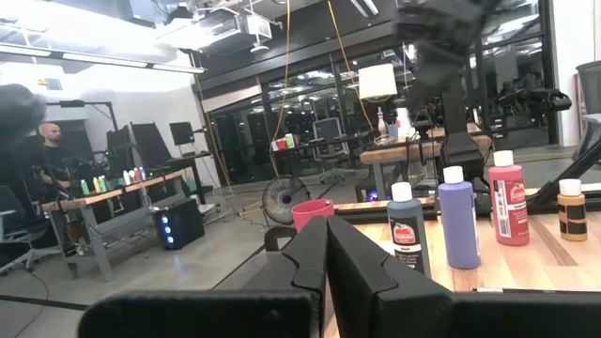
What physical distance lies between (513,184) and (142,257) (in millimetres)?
3734

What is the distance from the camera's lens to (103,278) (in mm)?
3033

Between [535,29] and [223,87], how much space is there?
449.1 cm

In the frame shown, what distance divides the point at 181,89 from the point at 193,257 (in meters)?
3.254

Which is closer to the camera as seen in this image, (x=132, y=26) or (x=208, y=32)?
(x=132, y=26)

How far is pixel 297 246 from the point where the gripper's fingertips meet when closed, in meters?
0.033

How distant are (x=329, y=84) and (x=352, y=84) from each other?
1.205 feet

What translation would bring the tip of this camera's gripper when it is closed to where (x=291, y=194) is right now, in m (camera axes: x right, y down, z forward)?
(-0.129, 0.235, 3.281)

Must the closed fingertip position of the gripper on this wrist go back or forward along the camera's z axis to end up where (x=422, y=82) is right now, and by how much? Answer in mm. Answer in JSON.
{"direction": "forward", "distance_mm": 285}

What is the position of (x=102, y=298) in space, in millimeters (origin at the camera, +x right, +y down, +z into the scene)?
(-1719, 1087, 2594)

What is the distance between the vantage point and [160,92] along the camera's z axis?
195.22 inches

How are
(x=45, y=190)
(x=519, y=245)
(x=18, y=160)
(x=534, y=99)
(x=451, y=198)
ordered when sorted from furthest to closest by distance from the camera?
(x=18, y=160)
(x=45, y=190)
(x=534, y=99)
(x=519, y=245)
(x=451, y=198)

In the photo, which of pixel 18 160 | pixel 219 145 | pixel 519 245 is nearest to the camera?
pixel 519 245

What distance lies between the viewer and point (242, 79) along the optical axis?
5.196 metres

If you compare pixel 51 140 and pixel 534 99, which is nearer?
pixel 534 99

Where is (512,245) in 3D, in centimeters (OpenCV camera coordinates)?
(36.4, 12.8, 52.2)

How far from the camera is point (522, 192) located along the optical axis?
0.500m

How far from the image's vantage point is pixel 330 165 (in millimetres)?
4554

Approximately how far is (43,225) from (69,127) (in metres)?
1.425

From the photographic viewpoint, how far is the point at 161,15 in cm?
385.6

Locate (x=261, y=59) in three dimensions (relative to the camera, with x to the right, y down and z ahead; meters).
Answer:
(-0.677, -1.865, 5.039)

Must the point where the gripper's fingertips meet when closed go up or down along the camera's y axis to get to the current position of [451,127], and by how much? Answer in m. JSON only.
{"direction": "up", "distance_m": 0.116}

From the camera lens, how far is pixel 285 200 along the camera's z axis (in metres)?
3.329

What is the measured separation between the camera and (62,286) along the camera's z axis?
119.17 inches

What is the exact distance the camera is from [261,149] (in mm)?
5291

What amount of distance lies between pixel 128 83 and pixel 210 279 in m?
3.545

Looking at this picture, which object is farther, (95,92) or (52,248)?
(95,92)
